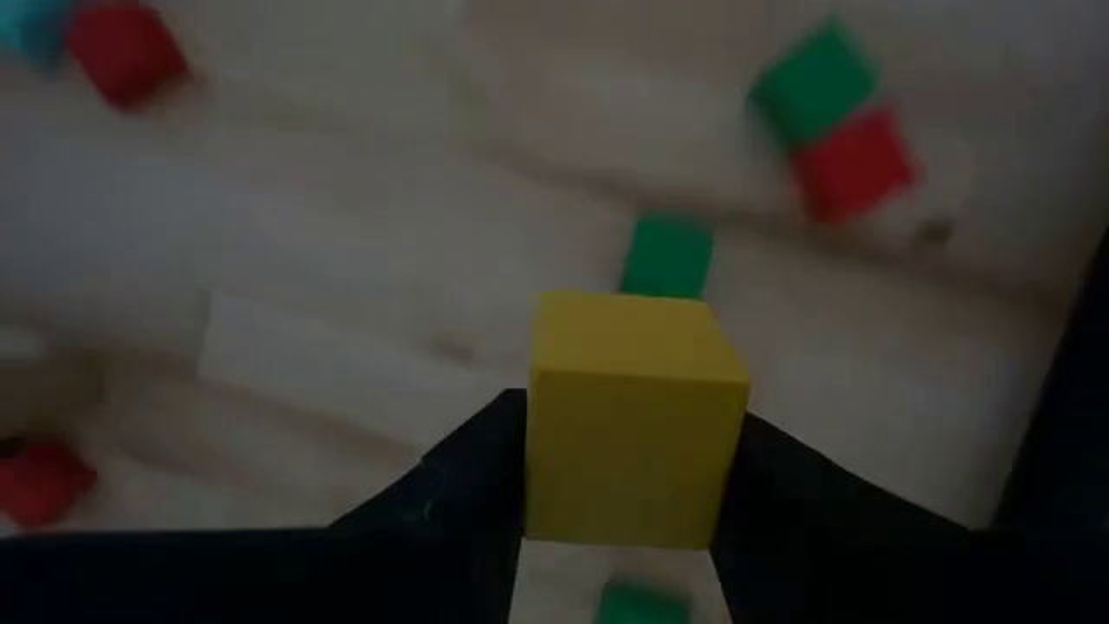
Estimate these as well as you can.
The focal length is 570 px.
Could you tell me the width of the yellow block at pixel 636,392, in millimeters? 30 mm wide.
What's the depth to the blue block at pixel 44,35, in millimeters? Roughly 246 mm.
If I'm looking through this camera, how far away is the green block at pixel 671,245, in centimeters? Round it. The green block at pixel 671,245 sits about 22 cm away.
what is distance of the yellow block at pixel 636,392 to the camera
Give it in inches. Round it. The depth is 3 in.
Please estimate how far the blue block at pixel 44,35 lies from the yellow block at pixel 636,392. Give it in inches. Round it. Close to 13 in.
